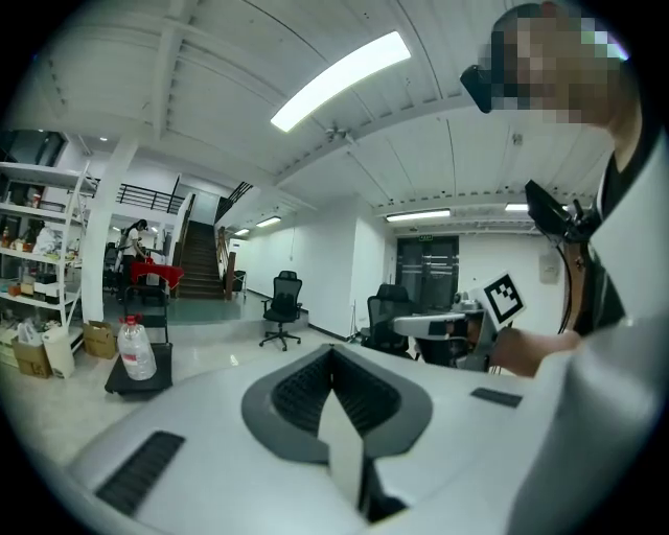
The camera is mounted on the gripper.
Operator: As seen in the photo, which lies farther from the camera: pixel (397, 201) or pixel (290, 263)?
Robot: Pixel (290, 263).
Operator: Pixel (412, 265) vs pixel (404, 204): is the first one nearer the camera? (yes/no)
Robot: No.
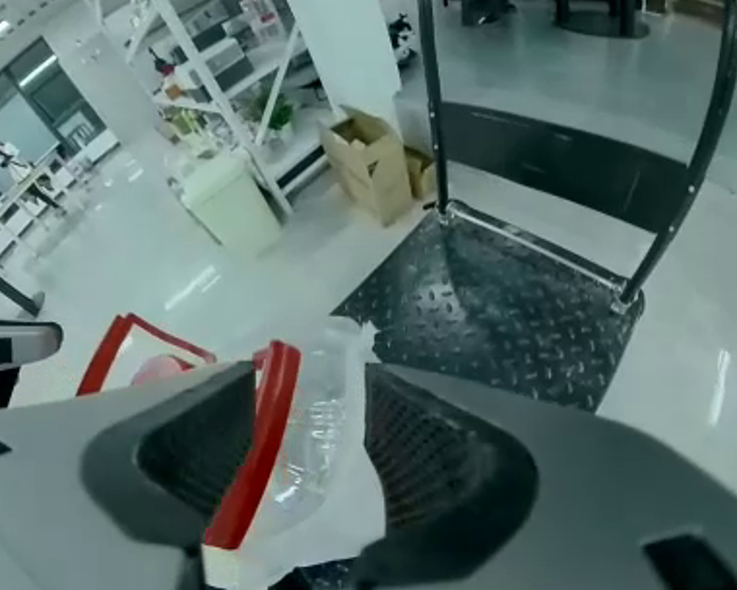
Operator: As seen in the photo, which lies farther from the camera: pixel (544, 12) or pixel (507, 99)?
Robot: Pixel (544, 12).
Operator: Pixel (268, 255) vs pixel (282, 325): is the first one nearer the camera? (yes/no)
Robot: No.
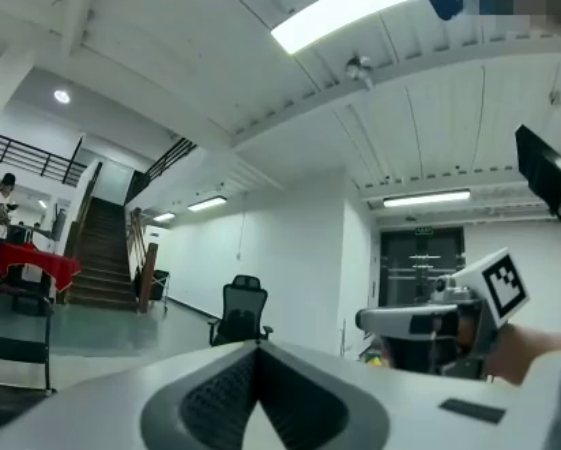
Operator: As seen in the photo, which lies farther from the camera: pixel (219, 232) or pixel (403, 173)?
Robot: Pixel (219, 232).
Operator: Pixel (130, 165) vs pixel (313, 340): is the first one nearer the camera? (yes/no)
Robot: No.
